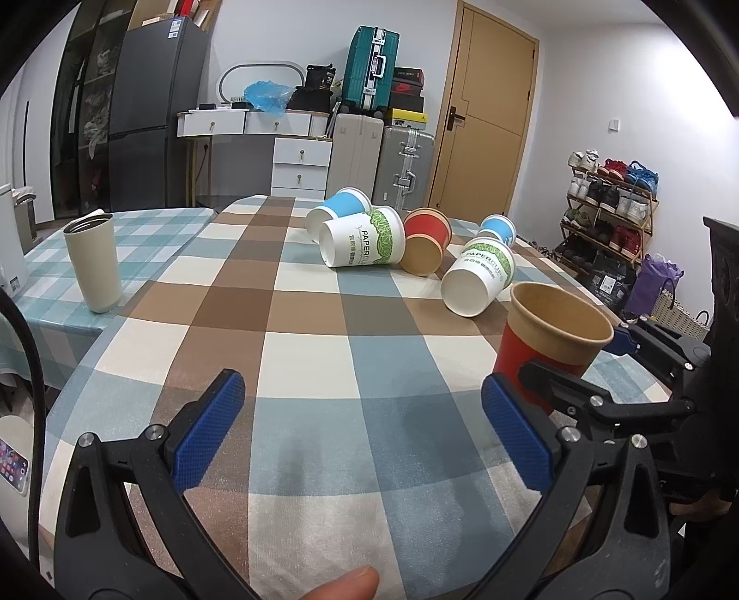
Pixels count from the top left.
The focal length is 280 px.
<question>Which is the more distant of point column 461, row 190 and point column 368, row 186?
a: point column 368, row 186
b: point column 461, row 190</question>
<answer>b</answer>
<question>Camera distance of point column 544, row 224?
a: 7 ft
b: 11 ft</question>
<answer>a</answer>
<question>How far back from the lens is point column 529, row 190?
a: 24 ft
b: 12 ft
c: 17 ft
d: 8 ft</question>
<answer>d</answer>
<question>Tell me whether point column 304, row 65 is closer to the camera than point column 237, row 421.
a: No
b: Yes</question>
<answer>a</answer>
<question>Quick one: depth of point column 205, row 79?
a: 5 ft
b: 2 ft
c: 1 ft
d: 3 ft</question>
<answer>a</answer>
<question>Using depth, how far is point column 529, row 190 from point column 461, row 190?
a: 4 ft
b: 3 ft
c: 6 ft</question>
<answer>b</answer>
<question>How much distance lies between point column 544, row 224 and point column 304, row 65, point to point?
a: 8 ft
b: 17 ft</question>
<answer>a</answer>
